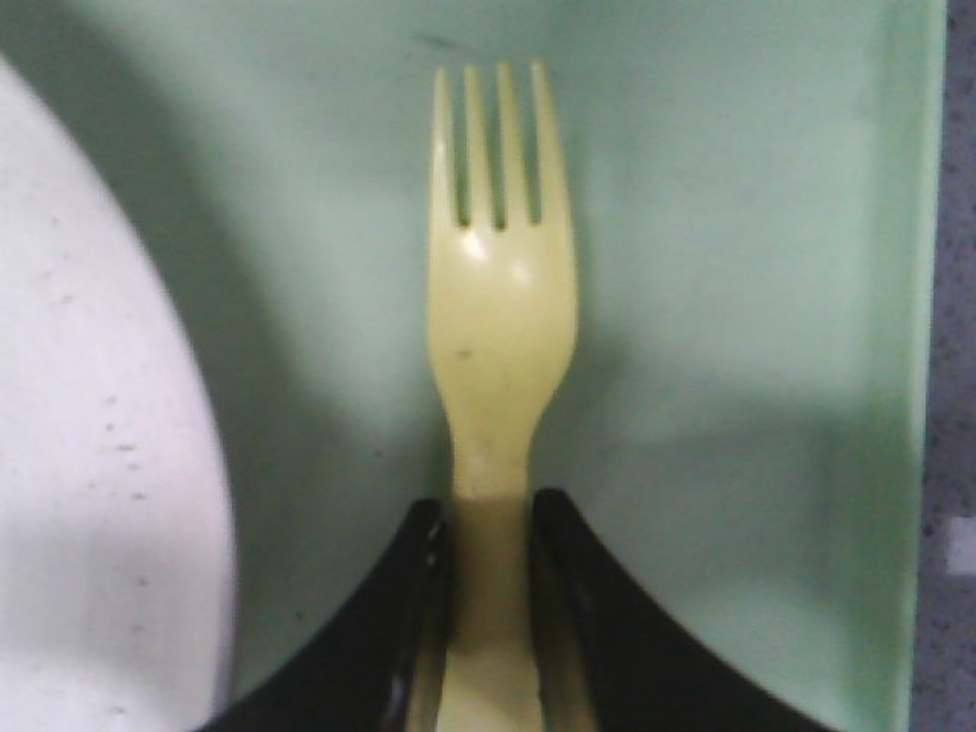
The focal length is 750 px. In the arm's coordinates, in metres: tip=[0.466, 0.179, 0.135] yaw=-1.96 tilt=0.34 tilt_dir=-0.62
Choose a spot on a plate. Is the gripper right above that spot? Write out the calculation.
Plate: pixel (116, 548)
Going straight down, the gripper lands at: (502, 554)
Gap right in the picture ~ -0.059 m
Gap up in the picture ~ 0.003 m
Picture right, in the arm's axes = (cos(yaw), sin(yaw)) = (cos(-1.96), sin(-1.96)) = (-0.379, -0.925)
Picture up, in the arm's axes = (-sin(yaw), cos(yaw)) = (0.925, -0.379)
Move = gap right * picture right + gap up * picture up = -0.059 * (-0.379, -0.925) + 0.003 * (0.925, -0.379) = (0.025, 0.053) m
Goal = tip + move = (0.466, 0.179) + (0.025, 0.053) = (0.491, 0.232) m
Length of the move = sqrt(0.025**2 + 0.053**2) = 0.059 m
Lined up (within 0.02 m)? 0.059 >= 0.02, so no
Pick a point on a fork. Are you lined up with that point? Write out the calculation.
Fork: pixel (504, 266)
Going straight down, the gripper lands at: (502, 554)
Gap right in the picture ~ 0.002 m
Gap up in the picture ~ 0.045 m
Picture right, in the arm's axes = (cos(yaw), sin(yaw)) = (cos(-1.96), sin(-1.96)) = (-0.379, -0.925)
Picture up, in the arm's axes = (-sin(yaw), cos(yaw)) = (0.925, -0.379)
Move = gap right * picture right + gap up * picture up = 0.002 * (-0.379, -0.925) + 0.045 * (0.925, -0.379) = (0.041, -0.019) m
Goal = tip + move = (0.466, 0.179) + (0.041, -0.019) = (0.507, 0.160) m
Length of the move = sqrt(0.041**2 + (-0.019)**2) = 0.045 m
Lined up (within 0.02 m)? 0.045 >= 0.02, so no
